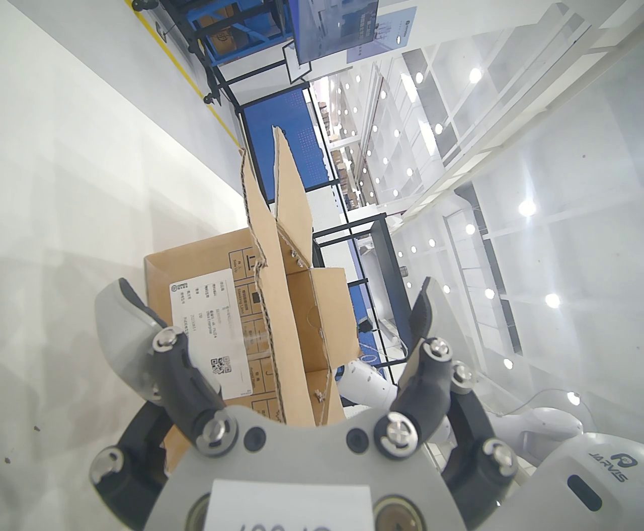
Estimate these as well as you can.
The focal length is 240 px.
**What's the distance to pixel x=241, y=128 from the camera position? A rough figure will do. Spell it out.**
eleven feet

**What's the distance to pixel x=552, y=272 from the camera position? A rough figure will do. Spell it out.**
twelve feet

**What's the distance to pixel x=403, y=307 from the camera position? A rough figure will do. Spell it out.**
four feet

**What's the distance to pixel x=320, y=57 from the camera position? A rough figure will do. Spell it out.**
eight feet

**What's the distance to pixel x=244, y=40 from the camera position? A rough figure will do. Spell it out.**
eight feet

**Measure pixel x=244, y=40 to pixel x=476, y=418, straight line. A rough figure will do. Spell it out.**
twelve feet

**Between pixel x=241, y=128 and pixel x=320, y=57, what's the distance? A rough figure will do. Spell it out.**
five feet

